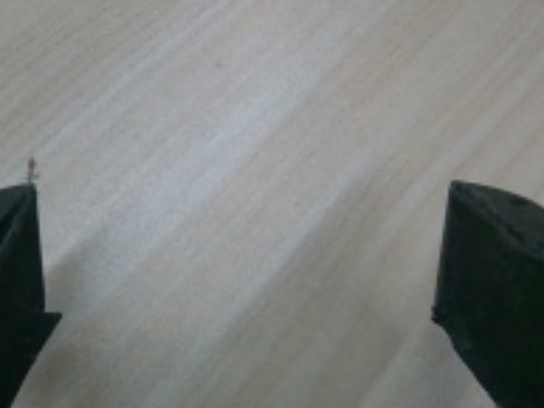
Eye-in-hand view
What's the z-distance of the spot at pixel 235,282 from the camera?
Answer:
11.8 centimetres
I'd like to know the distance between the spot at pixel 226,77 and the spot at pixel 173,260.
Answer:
4.3 centimetres
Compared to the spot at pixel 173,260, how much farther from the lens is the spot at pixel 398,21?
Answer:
3.0 centimetres
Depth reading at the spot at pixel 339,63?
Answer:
14.0 centimetres
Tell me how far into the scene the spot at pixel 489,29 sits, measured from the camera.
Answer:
15.0 centimetres
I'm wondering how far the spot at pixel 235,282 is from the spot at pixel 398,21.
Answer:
7.5 centimetres
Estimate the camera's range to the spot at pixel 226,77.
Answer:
13.3 centimetres
